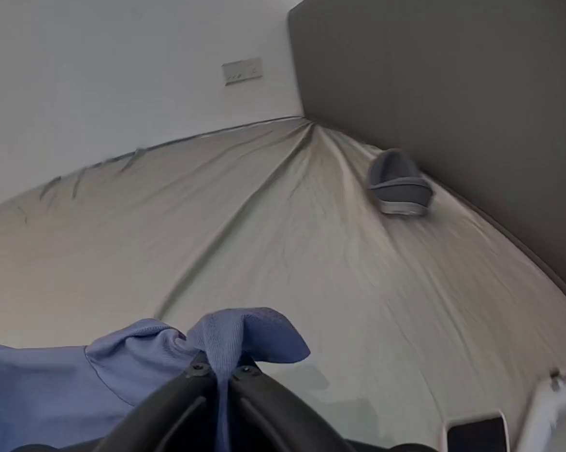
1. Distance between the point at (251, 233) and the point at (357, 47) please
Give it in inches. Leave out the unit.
22.9
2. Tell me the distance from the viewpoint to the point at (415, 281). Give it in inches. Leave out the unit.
13.9
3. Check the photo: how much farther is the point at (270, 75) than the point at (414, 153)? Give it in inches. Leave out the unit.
23.4
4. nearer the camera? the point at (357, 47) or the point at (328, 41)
point at (357, 47)
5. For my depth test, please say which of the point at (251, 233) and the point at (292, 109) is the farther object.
point at (292, 109)
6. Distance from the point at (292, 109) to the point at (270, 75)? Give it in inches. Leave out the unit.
7.9
